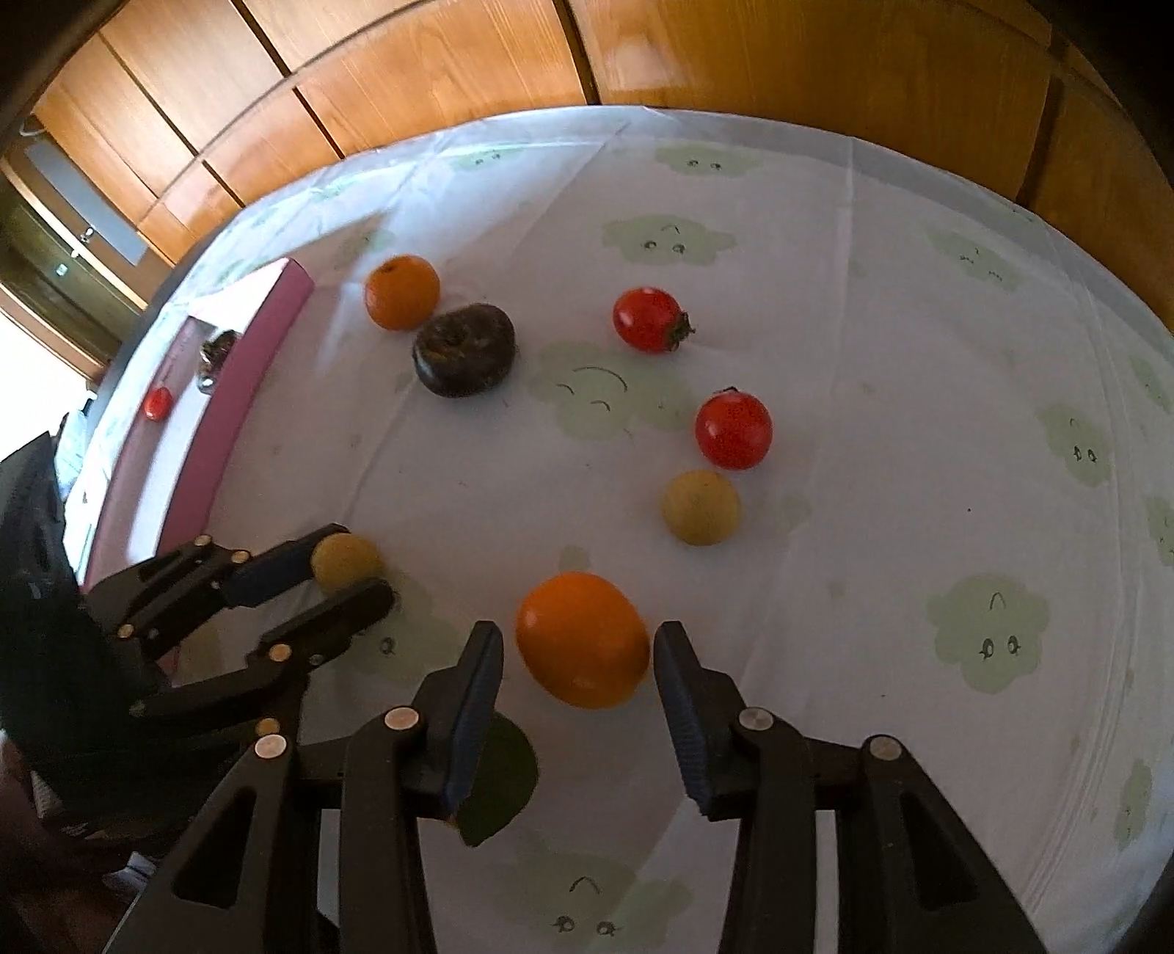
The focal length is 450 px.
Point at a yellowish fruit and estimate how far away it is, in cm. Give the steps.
Location: (698, 501)
Edge pixels: (661, 507), (741, 507)
Size in pixels = 741 - 661 = 80 px
Actual size ~ 2.4 cm
Distance = focal length * actual size / size in pixels = 450 * 2.4 / 80 = 13.5 cm
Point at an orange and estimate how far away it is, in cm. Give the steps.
Location: (580, 634)
Edge pixels: (532, 590), (633, 691)
Size in pixels = sqrt((633 - 532)**2 + (691 - 590)**2) = 143 px
Actual size ~ 3.9 cm
Distance = focal length * actual size / size in pixels = 450 * 3.9 / 143 = 12.3 cm
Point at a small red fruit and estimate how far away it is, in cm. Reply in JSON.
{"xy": [650, 319], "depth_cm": 15.3}
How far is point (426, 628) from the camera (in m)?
0.151
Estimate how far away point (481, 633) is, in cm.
10.8
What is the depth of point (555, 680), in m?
0.114
